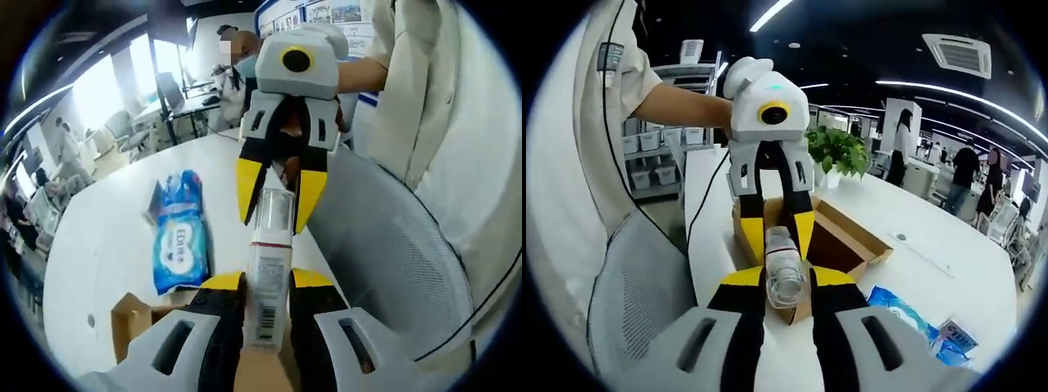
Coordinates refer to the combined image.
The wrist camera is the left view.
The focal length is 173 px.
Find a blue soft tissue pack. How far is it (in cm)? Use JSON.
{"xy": [180, 237], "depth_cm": 30.2}
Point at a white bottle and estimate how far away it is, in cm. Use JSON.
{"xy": [265, 306], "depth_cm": 9.0}
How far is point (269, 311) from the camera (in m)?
0.089
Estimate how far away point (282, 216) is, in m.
0.118
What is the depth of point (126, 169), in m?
0.605
